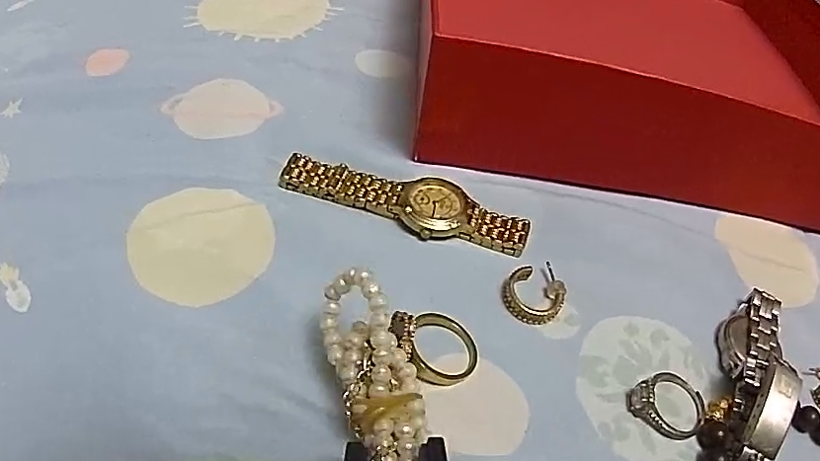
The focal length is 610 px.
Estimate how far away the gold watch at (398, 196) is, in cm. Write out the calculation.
Physical span ≈ 7.9 cm
Edges: (288, 160), (527, 240)
Span in pixels = √((527 − 288)² + (240 − 160)²) = 252 px
Depth = focal length × physical span / span in pixels = 610 × 7.9 / 252 = 19.1 cm
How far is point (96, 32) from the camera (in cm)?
23.5
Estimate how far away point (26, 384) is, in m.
0.136
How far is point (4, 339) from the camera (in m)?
0.142
